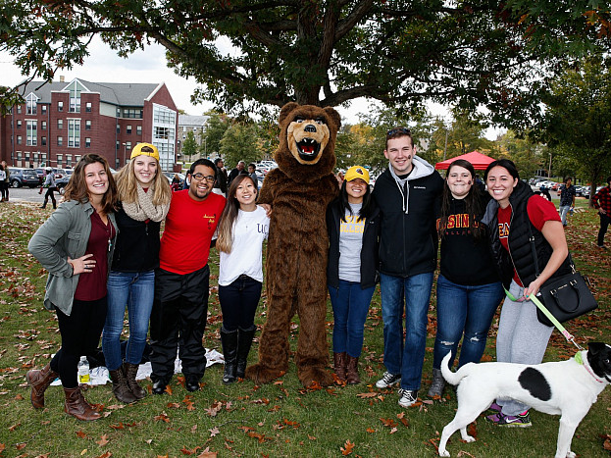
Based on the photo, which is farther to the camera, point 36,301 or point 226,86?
point 226,86

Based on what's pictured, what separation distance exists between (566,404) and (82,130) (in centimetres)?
6255

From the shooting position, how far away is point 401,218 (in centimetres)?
378

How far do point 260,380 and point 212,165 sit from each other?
2.18 m

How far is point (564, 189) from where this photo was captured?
1554cm

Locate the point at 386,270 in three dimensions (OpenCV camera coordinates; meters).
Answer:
(0.75, 0.38, 3.87)

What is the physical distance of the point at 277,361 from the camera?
4.30 m

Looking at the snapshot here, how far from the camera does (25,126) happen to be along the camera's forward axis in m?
55.6

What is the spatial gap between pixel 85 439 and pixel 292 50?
740cm

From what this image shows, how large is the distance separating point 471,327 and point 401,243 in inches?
38.2

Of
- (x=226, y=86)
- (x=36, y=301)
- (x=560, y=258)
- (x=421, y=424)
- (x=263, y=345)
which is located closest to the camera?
(x=560, y=258)

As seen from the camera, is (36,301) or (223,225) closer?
(223,225)

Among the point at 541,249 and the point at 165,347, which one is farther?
the point at 165,347

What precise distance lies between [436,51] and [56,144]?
5954cm

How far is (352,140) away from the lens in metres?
24.1

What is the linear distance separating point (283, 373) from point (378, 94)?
25.6 ft

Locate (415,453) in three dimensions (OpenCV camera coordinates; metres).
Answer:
(0.85, 1.74, 3.25)

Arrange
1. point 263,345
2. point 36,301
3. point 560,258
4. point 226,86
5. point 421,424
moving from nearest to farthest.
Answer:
point 560,258
point 421,424
point 263,345
point 36,301
point 226,86

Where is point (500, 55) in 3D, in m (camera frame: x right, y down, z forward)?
(4.50, -4.00, 9.65)

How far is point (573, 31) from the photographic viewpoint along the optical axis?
503cm

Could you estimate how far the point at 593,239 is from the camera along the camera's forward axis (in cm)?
1354

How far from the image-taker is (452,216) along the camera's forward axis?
11.8 feet

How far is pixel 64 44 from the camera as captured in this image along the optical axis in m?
7.26
